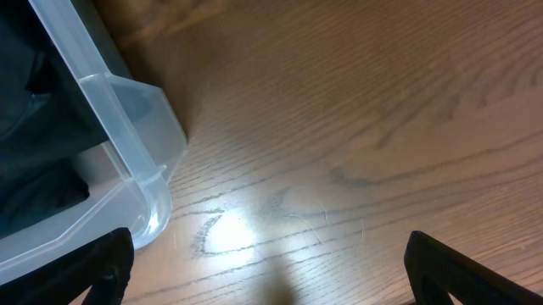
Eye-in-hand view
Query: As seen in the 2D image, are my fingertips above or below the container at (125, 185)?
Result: below
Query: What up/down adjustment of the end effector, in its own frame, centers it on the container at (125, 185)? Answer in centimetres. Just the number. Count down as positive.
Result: 7.7
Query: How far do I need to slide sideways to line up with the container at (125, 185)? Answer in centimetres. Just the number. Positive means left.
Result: 14.8
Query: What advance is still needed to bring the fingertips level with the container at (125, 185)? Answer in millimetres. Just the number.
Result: 166
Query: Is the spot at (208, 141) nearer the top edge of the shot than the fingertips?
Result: yes
